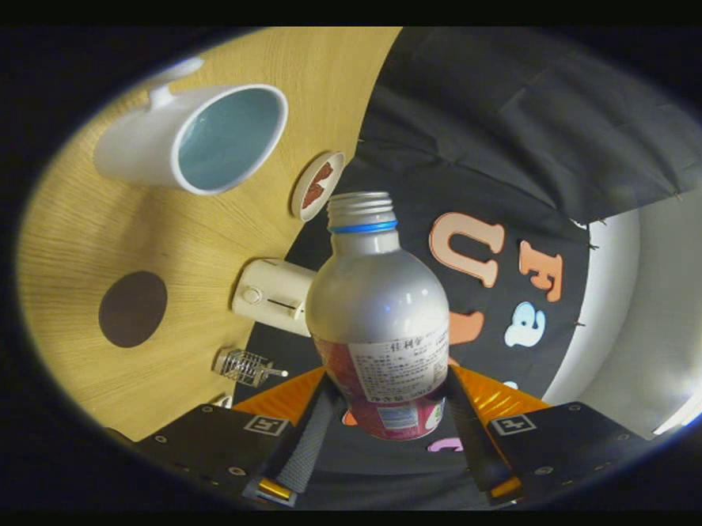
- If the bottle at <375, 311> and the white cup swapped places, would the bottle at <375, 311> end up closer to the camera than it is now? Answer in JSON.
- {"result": "no"}
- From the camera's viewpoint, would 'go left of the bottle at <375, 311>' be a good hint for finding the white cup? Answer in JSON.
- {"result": "yes"}
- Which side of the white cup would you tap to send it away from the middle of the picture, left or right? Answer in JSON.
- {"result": "right"}
